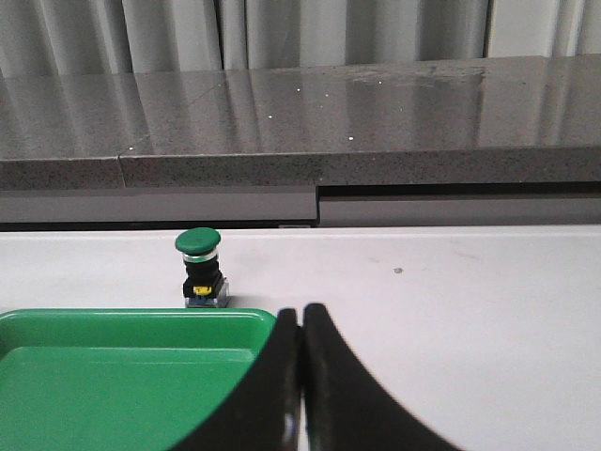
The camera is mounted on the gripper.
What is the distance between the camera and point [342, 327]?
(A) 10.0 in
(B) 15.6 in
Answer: (B) 15.6 in
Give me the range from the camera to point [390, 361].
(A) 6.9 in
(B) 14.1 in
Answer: (B) 14.1 in
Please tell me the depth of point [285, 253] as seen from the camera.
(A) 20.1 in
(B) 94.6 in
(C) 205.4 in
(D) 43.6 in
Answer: (A) 20.1 in
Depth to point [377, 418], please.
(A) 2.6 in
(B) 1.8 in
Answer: (A) 2.6 in
